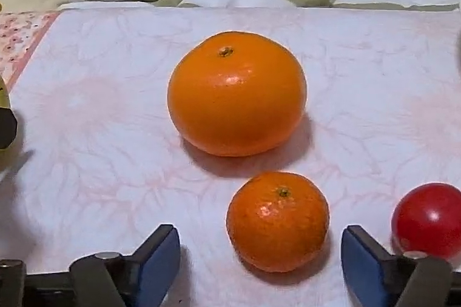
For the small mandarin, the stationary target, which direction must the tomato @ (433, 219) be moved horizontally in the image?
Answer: Left.
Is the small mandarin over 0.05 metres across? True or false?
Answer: False.
